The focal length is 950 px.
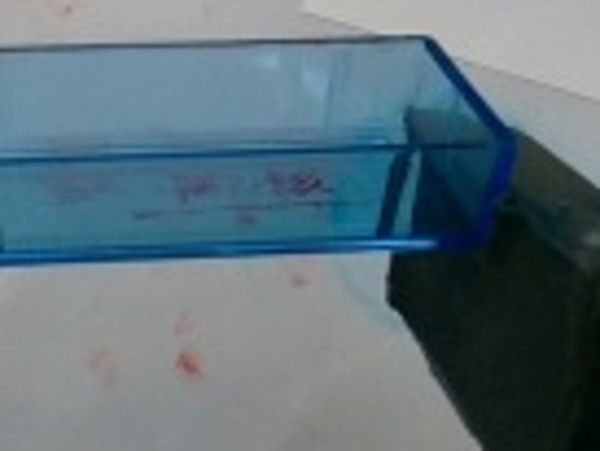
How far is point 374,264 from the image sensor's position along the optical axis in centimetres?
16.5

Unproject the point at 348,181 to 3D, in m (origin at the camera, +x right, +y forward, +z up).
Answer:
(0.003, 0.075, 0.003)

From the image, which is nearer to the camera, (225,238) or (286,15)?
(225,238)

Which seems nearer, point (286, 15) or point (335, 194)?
point (335, 194)

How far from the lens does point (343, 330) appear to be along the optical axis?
0.521 ft

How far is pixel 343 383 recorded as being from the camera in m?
0.15

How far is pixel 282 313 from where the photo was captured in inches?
6.35

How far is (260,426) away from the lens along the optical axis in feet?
0.49

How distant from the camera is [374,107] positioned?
9.0cm

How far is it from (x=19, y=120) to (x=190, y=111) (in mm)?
16

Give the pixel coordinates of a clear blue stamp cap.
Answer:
(194, 155)

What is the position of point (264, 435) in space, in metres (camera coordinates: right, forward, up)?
(-0.006, 0.150, -0.033)

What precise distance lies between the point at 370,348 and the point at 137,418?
1.54 inches

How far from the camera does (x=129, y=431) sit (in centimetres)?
15.1

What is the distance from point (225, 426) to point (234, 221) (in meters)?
0.09

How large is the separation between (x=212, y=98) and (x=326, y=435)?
0.08m

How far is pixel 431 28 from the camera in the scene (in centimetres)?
19.2
